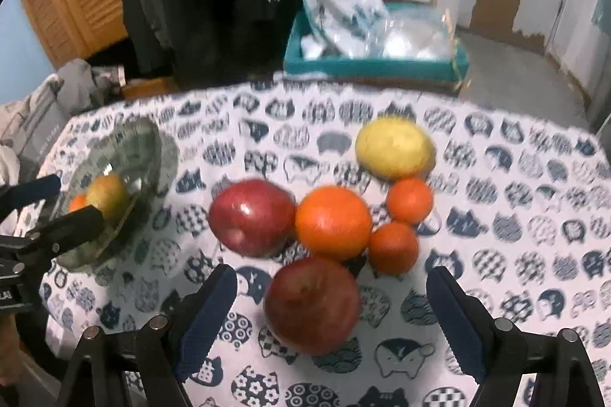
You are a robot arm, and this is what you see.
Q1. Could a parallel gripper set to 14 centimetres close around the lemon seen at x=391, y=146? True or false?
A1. true

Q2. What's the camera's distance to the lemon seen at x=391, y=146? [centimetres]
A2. 23.4 centimetres

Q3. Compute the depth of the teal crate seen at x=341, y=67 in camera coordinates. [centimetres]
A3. 43.2 centimetres

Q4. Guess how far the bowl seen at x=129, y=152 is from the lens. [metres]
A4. 0.345 metres

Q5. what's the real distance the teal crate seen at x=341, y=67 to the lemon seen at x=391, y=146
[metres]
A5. 0.276 metres

